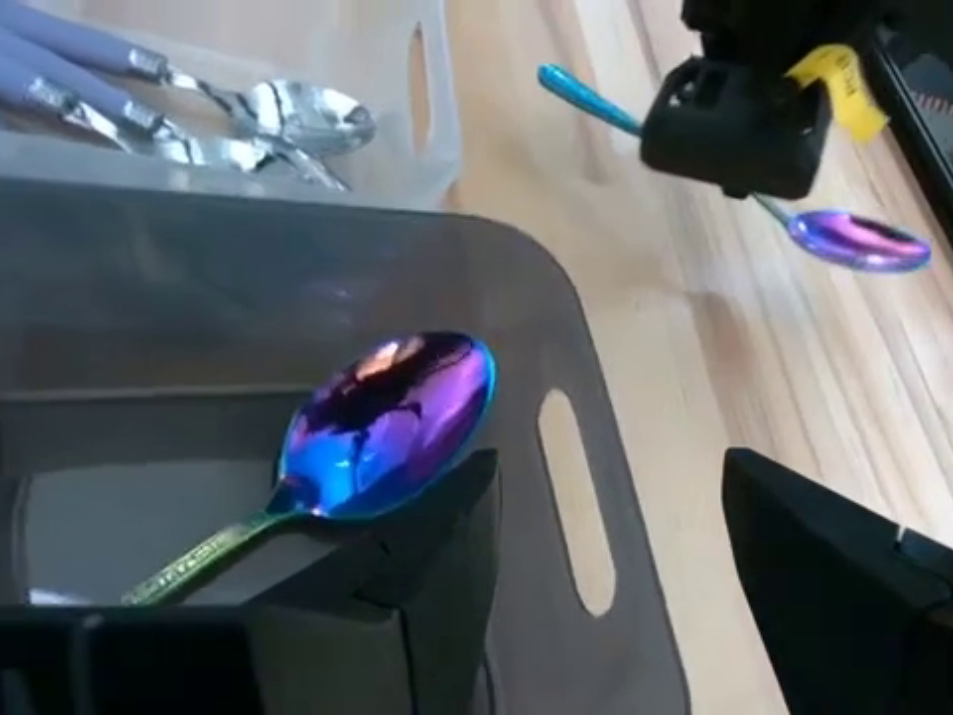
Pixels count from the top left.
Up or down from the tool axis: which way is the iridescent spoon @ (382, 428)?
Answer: In the gripper's frame, the vertical direction toward the iridescent spoon @ (382, 428) is down.
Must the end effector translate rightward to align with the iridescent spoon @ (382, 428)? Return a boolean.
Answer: false
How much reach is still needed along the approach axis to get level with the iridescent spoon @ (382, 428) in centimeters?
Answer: Along the gripper's pointing direction, the iridescent spoon @ (382, 428) lies ahead of the fingertips by 5.9 cm.
